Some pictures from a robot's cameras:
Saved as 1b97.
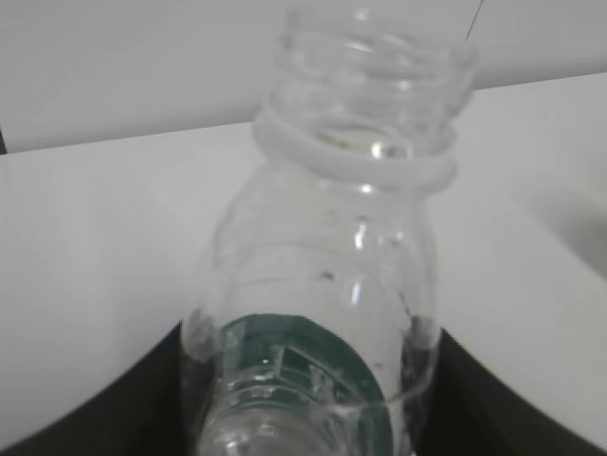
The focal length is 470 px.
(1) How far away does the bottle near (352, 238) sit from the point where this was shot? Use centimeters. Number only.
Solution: 29.9
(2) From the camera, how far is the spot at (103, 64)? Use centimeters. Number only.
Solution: 30.7
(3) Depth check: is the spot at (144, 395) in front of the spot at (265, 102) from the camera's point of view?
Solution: Yes
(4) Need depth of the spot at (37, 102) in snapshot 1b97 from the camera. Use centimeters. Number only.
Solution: 30.3
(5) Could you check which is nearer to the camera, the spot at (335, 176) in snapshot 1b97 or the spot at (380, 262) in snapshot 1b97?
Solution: spot at (380, 262) in snapshot 1b97
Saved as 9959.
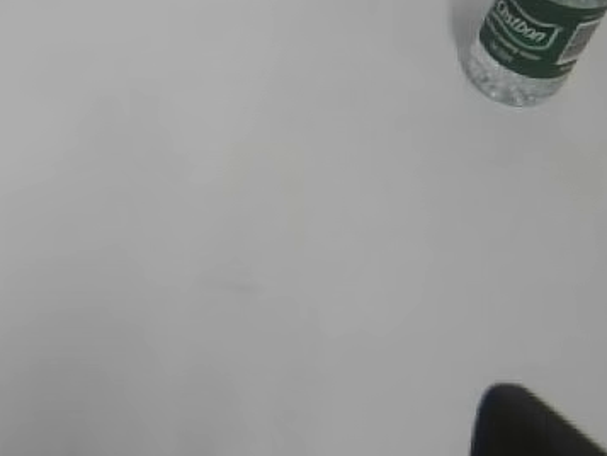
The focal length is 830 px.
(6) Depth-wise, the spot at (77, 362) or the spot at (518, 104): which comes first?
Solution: spot at (77, 362)
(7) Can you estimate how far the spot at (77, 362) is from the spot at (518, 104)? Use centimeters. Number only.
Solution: 30.4
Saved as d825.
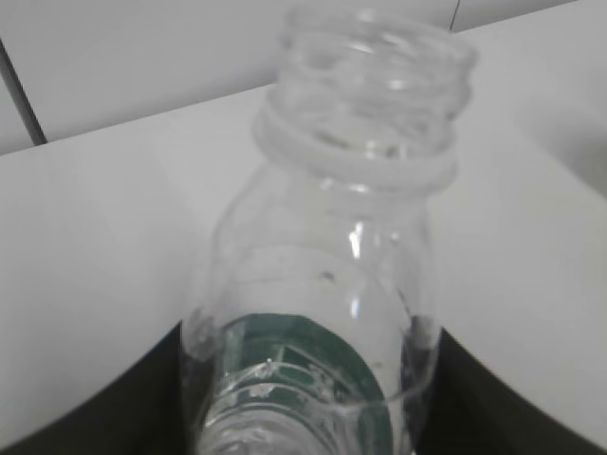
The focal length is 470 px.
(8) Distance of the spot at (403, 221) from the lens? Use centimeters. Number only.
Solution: 31.6
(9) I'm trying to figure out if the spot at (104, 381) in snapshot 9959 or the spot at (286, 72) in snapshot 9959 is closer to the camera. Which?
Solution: spot at (104, 381) in snapshot 9959
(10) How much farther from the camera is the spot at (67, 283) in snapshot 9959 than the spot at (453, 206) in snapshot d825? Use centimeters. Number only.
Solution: 5.3
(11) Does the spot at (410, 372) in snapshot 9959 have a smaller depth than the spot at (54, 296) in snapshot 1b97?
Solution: No
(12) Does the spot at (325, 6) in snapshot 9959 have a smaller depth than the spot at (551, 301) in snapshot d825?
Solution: No
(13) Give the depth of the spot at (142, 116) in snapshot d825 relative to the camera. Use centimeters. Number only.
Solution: 37.5
